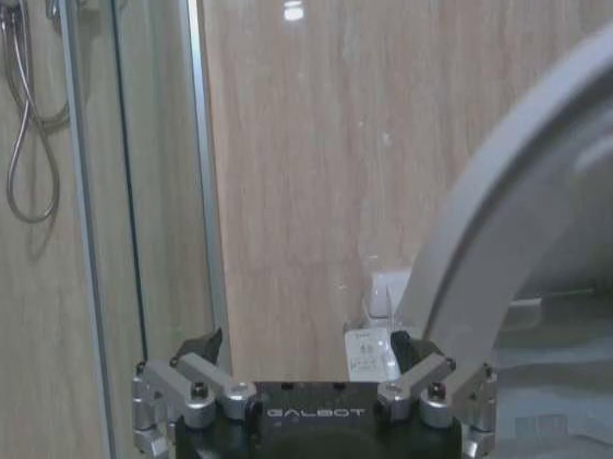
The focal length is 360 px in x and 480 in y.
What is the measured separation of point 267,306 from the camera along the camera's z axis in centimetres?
91.0

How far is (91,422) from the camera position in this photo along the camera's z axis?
938 millimetres

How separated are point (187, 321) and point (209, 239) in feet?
0.547

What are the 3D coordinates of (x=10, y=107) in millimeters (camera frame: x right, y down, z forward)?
(-831, -257, 948)

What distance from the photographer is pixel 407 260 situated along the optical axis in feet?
2.986

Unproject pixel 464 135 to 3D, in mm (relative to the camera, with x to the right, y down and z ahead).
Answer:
(396, -178, 902)

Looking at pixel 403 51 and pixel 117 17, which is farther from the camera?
pixel 403 51

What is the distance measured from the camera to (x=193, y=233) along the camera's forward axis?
0.864 meters

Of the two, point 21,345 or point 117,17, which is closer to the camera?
point 117,17

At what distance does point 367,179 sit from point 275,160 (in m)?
0.239

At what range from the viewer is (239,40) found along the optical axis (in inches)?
36.15

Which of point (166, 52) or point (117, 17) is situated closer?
point (117, 17)

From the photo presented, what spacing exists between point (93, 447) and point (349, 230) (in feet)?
2.744

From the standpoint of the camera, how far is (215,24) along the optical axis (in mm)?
918

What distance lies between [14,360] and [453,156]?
4.163ft

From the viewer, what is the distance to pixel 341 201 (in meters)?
0.912

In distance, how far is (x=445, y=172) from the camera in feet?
2.969
